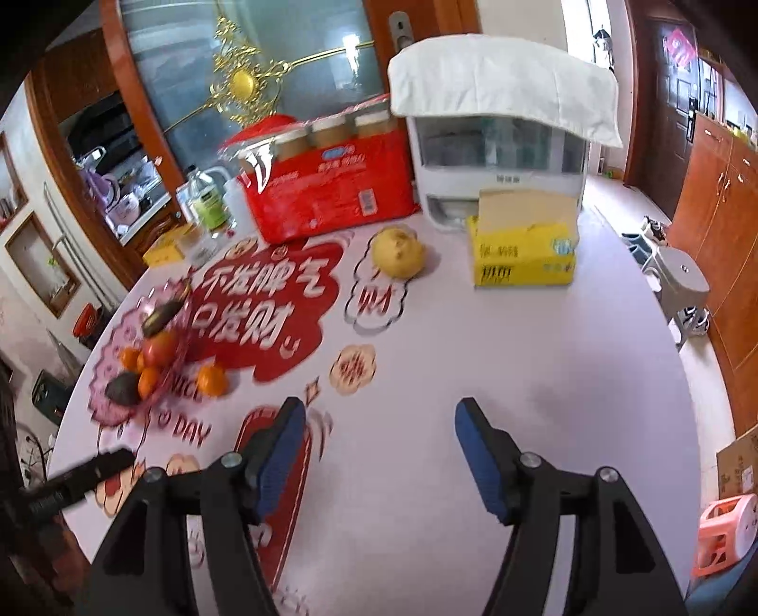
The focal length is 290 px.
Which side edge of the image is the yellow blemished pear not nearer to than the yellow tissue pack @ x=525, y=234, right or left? right
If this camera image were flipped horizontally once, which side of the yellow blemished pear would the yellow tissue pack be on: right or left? left
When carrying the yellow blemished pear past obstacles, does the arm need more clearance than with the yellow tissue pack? no
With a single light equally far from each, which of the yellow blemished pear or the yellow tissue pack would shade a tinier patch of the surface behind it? the yellow blemished pear
